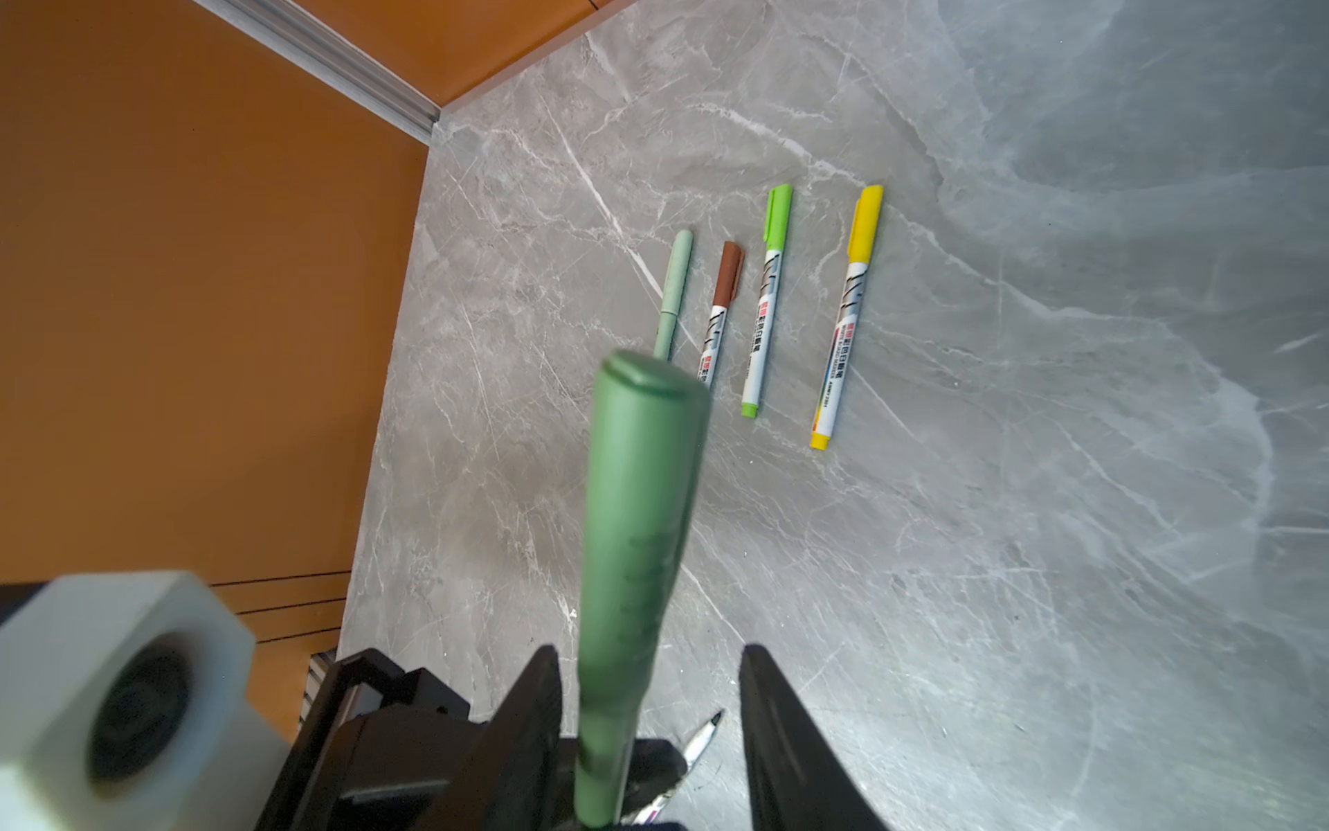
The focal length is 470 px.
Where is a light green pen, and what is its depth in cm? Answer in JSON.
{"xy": [777, 203], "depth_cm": 29.9}
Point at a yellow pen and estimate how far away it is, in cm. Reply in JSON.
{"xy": [869, 203], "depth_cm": 26.3}
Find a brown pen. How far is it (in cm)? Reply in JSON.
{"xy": [731, 261], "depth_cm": 31.4}
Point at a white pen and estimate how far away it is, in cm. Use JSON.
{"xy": [698, 742], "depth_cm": 28.3}
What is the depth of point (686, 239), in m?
0.34
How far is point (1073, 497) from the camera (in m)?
0.20
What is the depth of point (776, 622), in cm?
26.8
